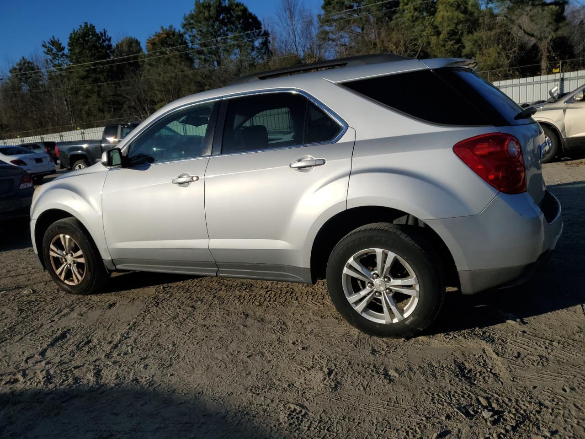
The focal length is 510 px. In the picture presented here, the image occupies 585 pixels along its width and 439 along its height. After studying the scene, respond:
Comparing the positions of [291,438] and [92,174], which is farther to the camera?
[92,174]

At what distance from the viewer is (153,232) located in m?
4.31

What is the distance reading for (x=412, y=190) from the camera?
10.6 feet

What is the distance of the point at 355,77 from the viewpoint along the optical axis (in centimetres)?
363

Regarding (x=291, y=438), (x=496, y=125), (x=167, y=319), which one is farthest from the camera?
(x=167, y=319)

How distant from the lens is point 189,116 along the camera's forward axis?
4.39 m

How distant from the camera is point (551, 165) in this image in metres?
10.4

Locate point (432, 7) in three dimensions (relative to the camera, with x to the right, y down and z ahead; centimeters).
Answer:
(1020, -1548, 3741)

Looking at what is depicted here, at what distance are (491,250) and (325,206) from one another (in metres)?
1.09

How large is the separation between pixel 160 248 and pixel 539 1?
115 ft

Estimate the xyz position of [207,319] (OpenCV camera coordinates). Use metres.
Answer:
(-0.69, 0.82, 4.16)

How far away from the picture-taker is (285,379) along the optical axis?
315 cm

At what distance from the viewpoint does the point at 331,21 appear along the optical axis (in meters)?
39.9

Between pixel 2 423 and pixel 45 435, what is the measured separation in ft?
1.15

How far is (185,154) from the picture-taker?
4.25 meters

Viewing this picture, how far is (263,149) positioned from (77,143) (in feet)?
53.9

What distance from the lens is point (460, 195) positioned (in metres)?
3.16

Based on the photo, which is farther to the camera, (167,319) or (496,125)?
(167,319)

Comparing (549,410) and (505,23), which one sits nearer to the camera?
(549,410)

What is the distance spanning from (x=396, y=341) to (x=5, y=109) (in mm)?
59307

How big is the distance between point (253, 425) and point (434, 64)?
2.55m

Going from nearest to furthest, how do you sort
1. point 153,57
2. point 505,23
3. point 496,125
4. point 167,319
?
point 496,125
point 167,319
point 505,23
point 153,57

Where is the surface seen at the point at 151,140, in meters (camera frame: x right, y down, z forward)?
(-1.25, -0.70, 4.52)
